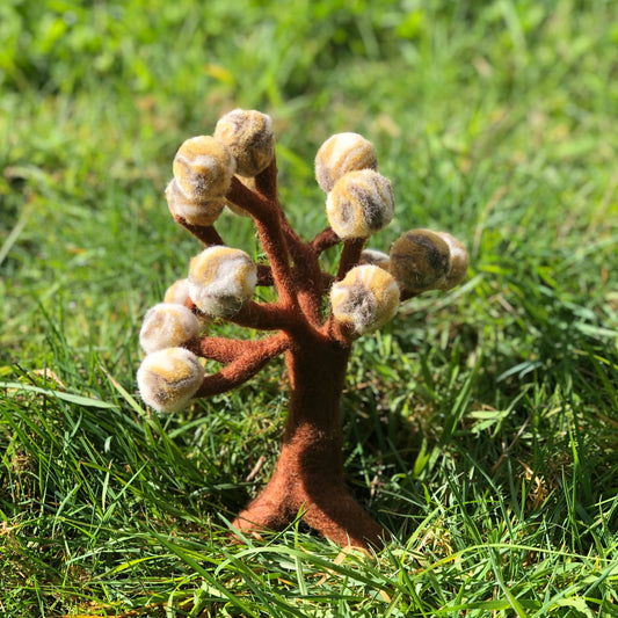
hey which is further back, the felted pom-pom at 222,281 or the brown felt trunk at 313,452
The brown felt trunk.

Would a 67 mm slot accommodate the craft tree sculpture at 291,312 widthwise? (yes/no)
No.

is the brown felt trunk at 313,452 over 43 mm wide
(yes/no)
No.

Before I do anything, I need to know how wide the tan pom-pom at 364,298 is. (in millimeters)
~32 mm.

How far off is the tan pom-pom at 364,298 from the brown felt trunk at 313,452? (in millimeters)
~108 mm.

